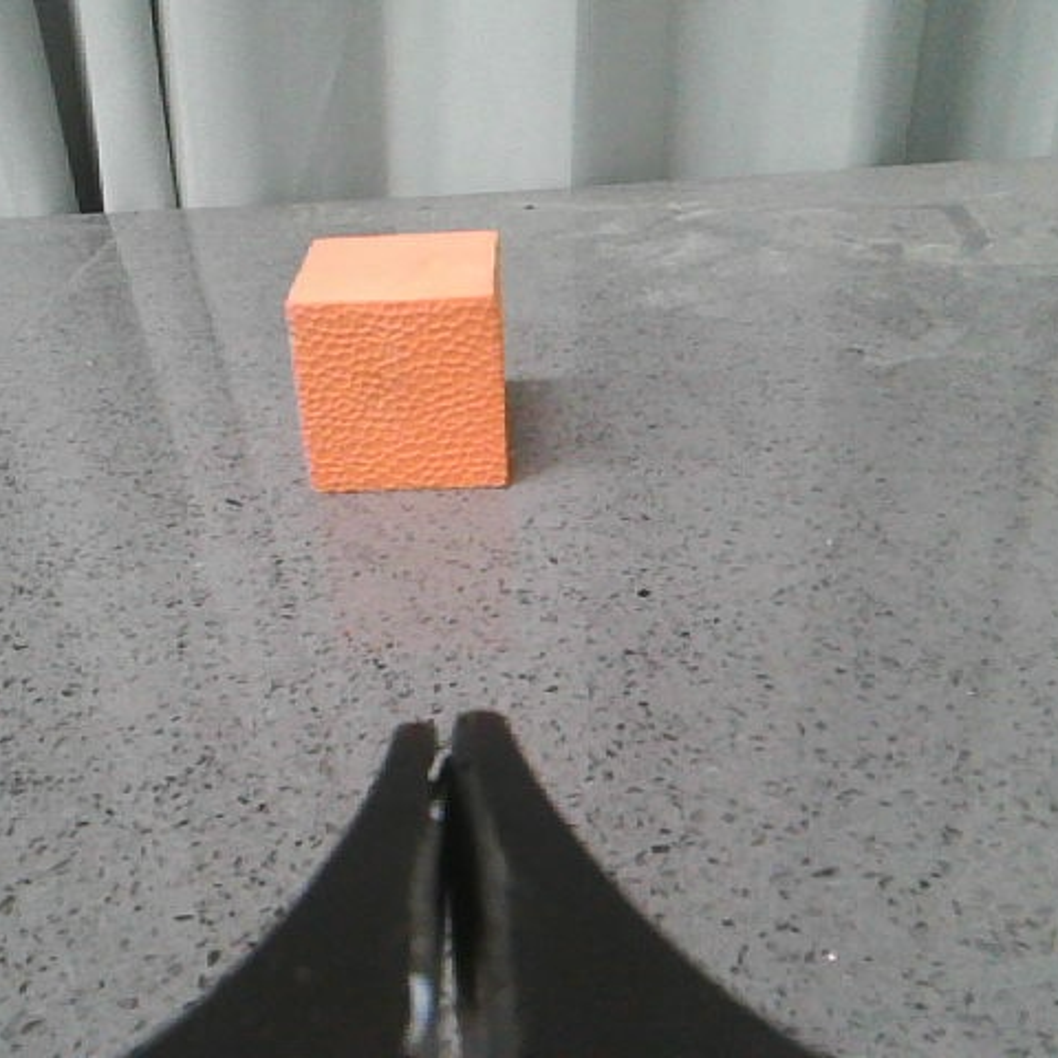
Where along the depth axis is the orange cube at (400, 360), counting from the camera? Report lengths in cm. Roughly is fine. approximately 30 centimetres
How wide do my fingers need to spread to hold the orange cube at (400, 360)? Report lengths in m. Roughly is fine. approximately 0.06 metres
